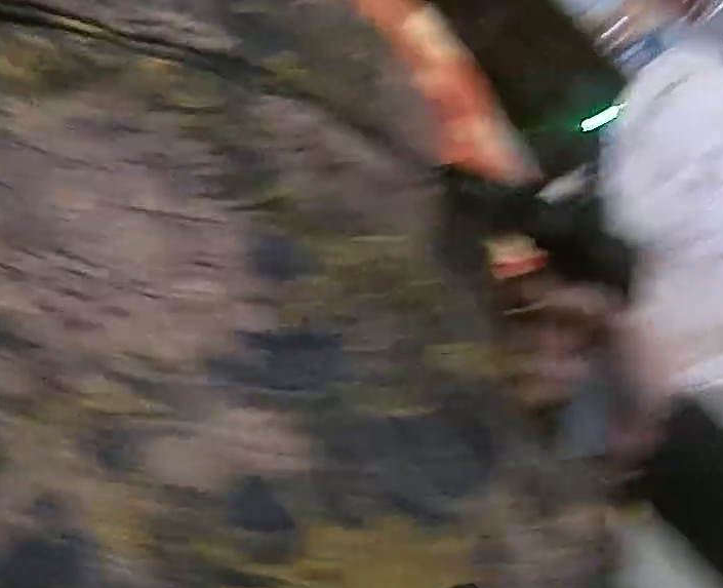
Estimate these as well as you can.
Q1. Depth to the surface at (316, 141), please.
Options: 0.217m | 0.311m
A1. 0.311m

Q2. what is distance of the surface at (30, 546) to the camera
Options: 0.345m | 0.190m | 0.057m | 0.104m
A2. 0.104m

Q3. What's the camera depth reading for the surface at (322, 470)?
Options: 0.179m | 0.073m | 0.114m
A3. 0.179m

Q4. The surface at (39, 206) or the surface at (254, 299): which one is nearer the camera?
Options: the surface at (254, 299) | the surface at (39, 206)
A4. the surface at (39, 206)

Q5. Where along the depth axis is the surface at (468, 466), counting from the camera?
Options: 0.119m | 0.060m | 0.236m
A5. 0.236m

